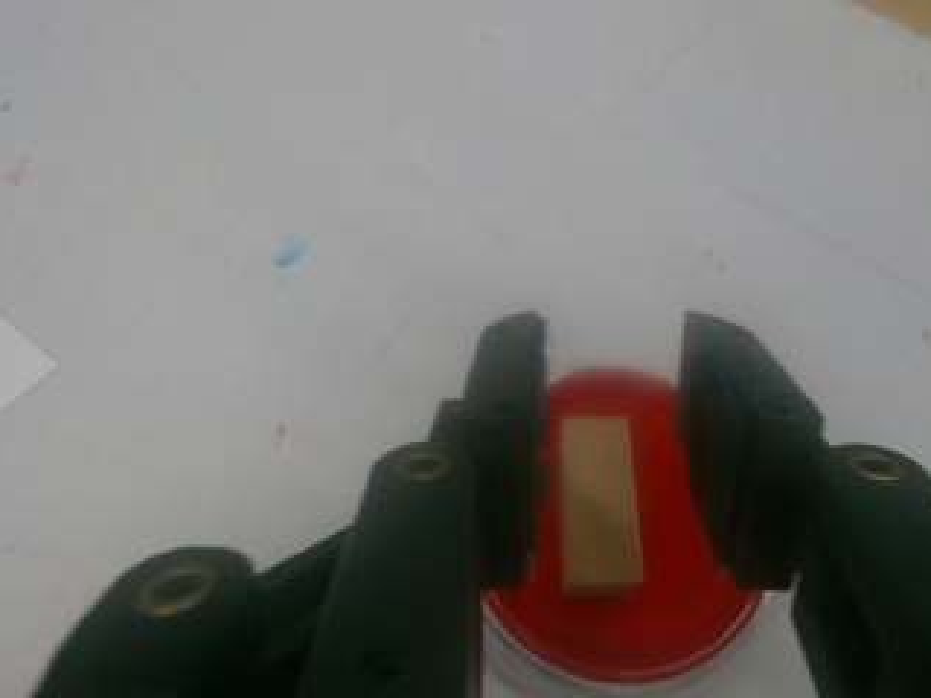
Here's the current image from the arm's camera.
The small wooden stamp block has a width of 0.016 m.
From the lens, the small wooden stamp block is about 0.129 m away.
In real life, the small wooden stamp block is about 0.036 m long.
